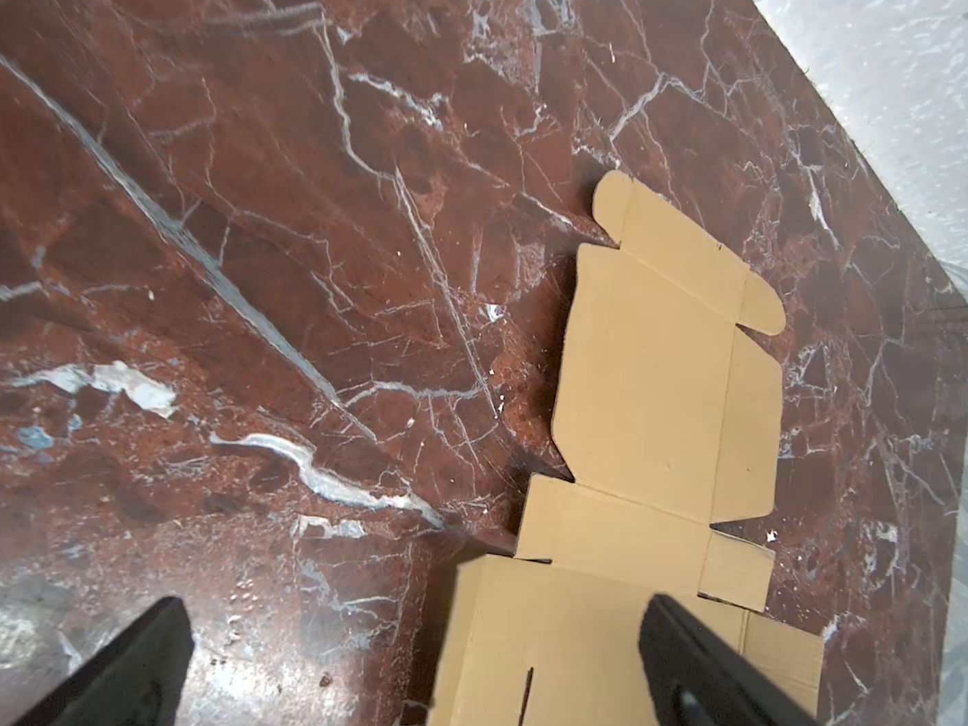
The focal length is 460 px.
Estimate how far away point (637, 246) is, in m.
0.33
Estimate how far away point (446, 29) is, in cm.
26.2
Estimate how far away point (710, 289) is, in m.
0.36
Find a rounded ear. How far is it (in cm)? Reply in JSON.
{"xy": [616, 183], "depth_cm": 31.5}
